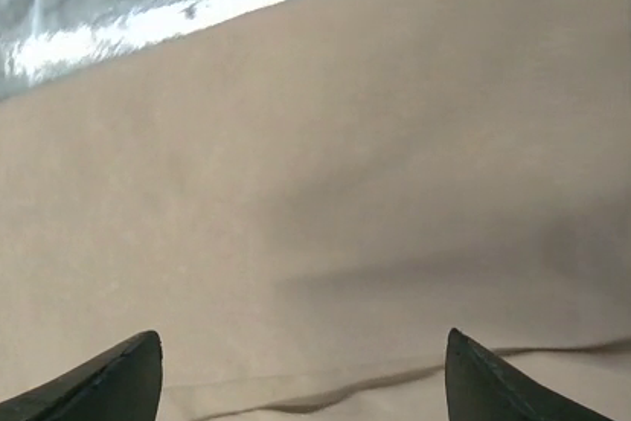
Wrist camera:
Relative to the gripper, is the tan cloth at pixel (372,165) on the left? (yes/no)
no
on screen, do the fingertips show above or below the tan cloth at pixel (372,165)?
below
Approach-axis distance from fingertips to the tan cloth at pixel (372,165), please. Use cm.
5.8 centimetres
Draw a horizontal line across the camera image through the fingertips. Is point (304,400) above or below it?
below
